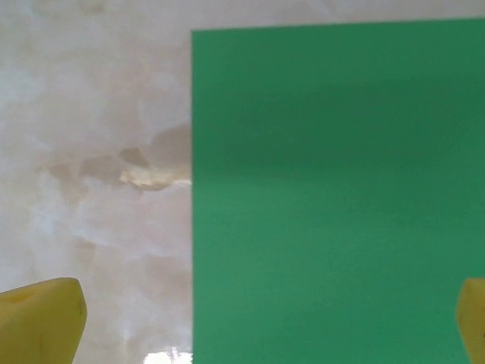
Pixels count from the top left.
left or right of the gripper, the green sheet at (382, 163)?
Right
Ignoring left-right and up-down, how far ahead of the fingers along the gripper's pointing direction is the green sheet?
~0.073 m
